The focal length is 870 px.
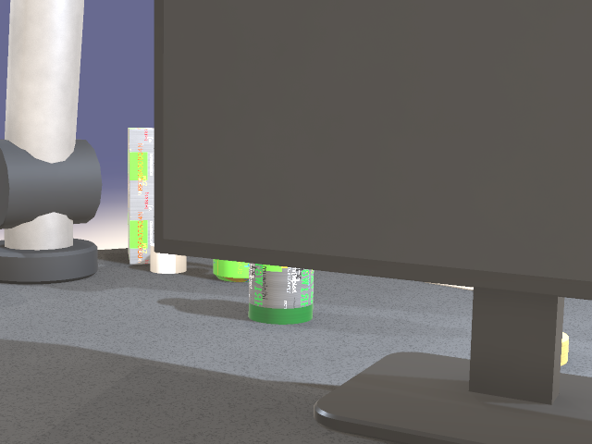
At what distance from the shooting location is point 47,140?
3.190ft

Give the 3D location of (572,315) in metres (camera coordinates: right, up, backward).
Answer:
(0.275, -0.093, -0.870)

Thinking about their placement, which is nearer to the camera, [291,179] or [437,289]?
[291,179]

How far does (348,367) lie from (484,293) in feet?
0.472

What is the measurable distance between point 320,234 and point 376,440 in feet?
0.517

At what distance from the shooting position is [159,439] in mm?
520

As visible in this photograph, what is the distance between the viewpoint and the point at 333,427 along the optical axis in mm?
539

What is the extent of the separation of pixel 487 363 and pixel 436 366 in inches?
2.77

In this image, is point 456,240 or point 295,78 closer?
point 456,240

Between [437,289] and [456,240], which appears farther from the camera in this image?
[437,289]

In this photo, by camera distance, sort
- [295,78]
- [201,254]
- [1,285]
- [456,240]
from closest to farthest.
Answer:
[456,240] → [295,78] → [201,254] → [1,285]

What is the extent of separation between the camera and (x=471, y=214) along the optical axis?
568 millimetres

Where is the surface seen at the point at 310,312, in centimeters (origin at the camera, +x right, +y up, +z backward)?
(1.4, -8.5, -82.7)

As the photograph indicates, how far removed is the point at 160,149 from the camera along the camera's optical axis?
2.215ft

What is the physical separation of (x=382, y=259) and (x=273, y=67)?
158mm

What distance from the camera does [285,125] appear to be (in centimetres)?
62.3

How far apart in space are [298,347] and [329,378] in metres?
0.089

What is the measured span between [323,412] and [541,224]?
0.181m

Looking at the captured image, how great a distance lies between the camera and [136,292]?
0.938 m

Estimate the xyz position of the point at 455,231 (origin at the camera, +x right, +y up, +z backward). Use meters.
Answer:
(0.105, -0.006, -0.574)

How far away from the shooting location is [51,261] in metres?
0.971

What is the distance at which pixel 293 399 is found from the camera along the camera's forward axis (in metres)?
0.599

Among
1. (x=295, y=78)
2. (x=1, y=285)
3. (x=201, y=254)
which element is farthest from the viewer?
(x=1, y=285)
